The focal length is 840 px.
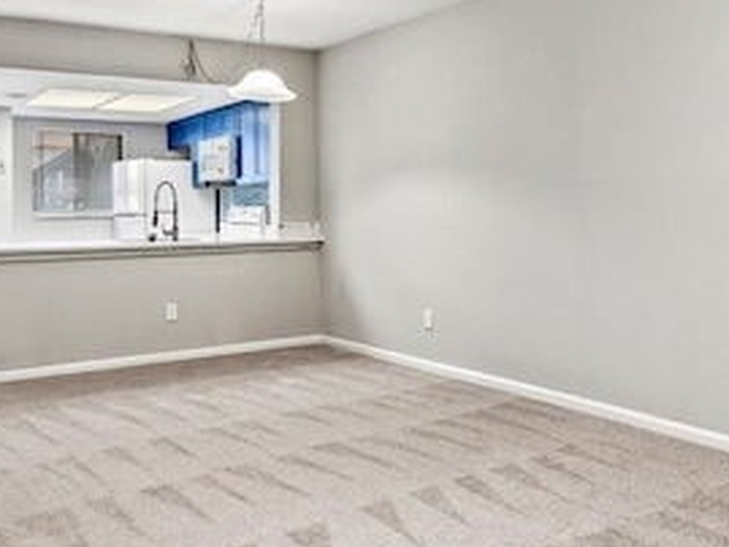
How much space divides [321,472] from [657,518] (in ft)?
4.36

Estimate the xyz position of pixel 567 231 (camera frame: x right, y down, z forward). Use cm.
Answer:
(109, -23, 444)

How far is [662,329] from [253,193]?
182 inches

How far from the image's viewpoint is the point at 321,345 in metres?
6.55

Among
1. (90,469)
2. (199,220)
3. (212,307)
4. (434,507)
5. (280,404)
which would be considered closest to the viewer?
(434,507)

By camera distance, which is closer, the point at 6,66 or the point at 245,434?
the point at 245,434

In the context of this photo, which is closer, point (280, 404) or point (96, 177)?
point (280, 404)

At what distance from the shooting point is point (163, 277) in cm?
609

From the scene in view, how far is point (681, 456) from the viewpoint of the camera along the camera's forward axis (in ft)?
11.9

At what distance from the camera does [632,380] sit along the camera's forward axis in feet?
13.5

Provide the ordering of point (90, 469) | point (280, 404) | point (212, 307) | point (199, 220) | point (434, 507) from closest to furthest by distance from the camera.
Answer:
point (434, 507) → point (90, 469) → point (280, 404) → point (212, 307) → point (199, 220)

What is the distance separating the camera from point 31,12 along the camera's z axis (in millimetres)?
5339

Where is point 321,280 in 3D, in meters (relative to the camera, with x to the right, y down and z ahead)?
(-0.33, 0.03, 6.70)

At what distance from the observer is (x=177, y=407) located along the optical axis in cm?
474

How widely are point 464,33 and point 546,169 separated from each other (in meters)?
1.12

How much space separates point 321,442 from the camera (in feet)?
13.1

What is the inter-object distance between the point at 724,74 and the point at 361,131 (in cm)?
306

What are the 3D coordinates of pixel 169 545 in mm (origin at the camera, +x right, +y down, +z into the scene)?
(-620, 864, 2883)

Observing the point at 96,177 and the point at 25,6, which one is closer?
the point at 25,6

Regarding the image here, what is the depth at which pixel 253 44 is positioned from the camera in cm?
641

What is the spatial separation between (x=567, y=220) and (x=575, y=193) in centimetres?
16

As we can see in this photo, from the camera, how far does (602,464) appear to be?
11.7 ft

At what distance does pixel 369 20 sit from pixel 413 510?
3551 millimetres
